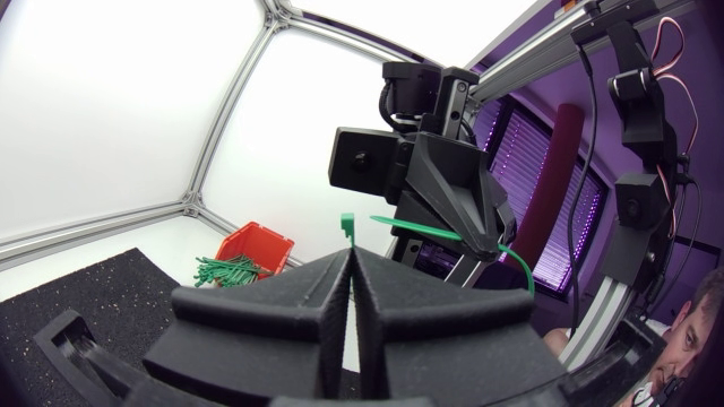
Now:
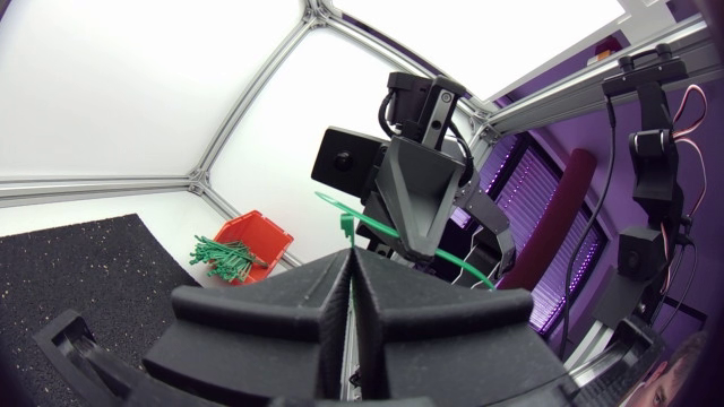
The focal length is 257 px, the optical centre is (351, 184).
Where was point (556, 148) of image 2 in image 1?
[540, 106]
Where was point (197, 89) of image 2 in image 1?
[173, 114]
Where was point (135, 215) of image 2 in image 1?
[135, 249]
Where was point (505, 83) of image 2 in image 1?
[477, 49]
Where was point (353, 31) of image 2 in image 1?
[317, 27]
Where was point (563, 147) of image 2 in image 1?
[548, 104]
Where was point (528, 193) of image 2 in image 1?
[522, 156]
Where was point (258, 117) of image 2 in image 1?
[238, 129]
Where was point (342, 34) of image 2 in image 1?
[306, 32]
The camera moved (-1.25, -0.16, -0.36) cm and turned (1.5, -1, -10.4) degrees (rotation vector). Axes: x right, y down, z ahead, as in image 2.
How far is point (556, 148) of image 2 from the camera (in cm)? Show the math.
In image 1: (540, 106)
Lens distortion: too large to triangulate
Depth ≈ 201.1 cm
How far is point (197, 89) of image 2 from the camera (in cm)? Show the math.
In image 1: (173, 114)
Lens distortion: too large to triangulate
Depth ≈ 57.8 cm
